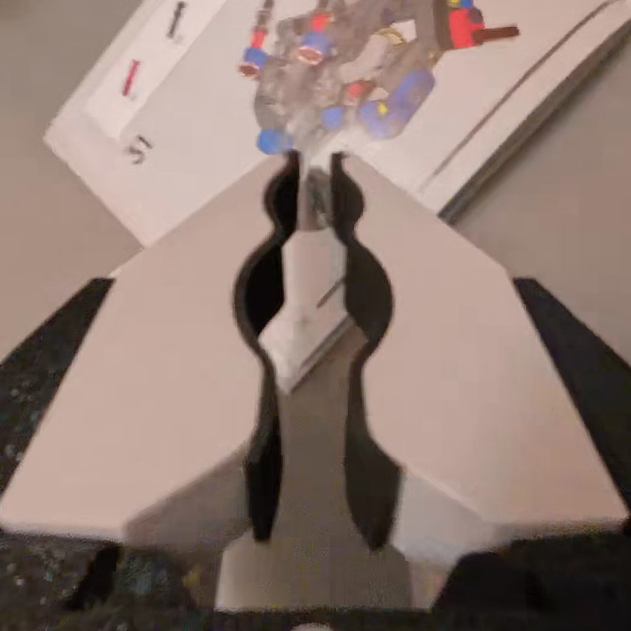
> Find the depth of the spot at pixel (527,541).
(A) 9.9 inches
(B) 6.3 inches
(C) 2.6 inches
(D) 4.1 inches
C
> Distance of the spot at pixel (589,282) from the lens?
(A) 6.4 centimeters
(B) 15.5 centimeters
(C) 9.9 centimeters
B
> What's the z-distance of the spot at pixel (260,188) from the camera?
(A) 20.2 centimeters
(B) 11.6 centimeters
B
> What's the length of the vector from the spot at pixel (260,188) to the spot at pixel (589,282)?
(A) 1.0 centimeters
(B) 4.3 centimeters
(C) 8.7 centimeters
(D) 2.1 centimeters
C
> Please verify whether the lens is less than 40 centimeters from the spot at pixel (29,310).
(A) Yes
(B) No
A
